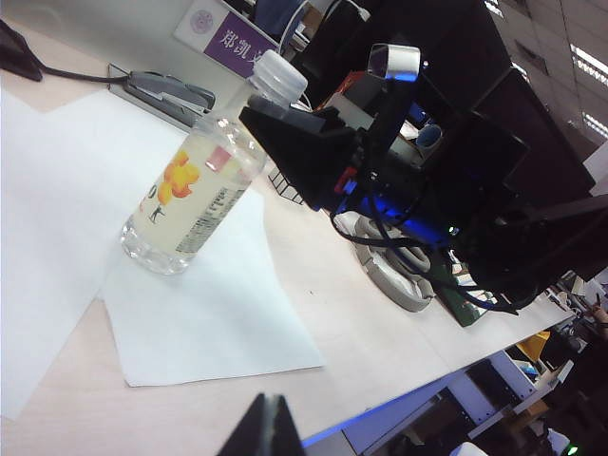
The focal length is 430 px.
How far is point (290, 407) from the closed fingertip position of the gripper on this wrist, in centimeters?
28.7

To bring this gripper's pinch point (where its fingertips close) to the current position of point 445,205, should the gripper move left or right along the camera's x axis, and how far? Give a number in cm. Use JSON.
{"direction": "right", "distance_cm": 11.8}

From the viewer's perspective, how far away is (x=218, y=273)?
17.04 inches

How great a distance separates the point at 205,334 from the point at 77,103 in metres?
0.331

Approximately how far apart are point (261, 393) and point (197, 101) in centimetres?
46.8

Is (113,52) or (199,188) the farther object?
(113,52)

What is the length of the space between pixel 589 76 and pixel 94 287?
5.571 m

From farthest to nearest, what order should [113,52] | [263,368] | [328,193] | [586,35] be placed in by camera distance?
[586,35], [113,52], [263,368], [328,193]

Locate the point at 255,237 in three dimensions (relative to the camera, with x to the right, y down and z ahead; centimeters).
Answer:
(-7.2, 1.0, 54.5)

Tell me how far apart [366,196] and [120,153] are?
1.001 feet

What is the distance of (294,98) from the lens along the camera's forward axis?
0.315 m

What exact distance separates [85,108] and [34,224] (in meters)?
0.234

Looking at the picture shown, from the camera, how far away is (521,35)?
5.037 m

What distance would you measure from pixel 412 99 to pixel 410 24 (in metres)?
0.876

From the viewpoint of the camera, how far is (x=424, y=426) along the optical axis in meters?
1.367

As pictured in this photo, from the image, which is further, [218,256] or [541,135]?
[541,135]

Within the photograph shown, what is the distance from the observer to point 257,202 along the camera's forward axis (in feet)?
2.073

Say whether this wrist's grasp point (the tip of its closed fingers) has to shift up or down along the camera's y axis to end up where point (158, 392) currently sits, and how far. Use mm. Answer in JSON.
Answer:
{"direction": "down", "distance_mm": 70}

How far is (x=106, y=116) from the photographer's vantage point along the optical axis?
523mm

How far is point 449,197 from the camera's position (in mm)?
350

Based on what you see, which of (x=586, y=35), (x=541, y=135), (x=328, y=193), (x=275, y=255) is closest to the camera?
(x=328, y=193)

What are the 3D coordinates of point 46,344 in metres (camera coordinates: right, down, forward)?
(-0.159, 0.069, 0.258)

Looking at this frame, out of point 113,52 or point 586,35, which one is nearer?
point 113,52

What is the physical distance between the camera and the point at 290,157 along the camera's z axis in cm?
30.4

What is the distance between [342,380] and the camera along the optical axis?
0.440m

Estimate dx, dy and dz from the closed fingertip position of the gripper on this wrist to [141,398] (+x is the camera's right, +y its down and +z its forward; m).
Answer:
(-0.099, 0.069, 0.178)

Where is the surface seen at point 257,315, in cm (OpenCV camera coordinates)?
(-5.3, 8.5, 42.4)
